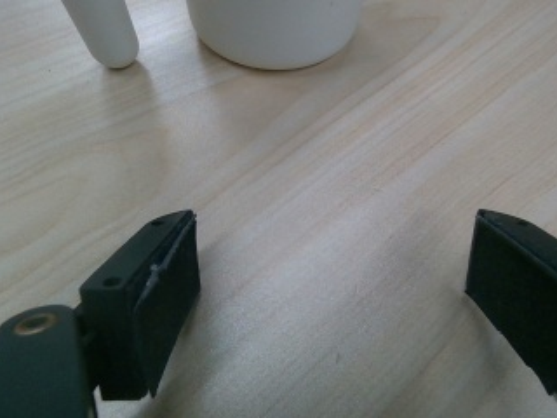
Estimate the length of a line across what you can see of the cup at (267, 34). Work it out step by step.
Actual size ≈ 6.1 cm
Endpoints: (199, 34), (352, 34)
Size in pixels = 352 − 199 = 153 px
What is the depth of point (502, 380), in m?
0.100
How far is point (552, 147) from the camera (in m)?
0.140
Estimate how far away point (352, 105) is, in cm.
14.4
